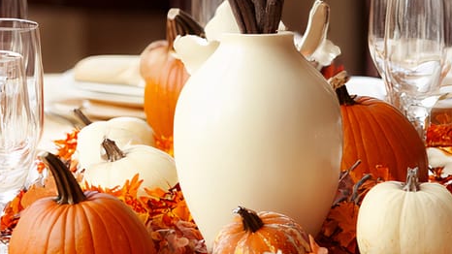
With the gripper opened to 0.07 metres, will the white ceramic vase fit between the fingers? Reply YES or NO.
NO.
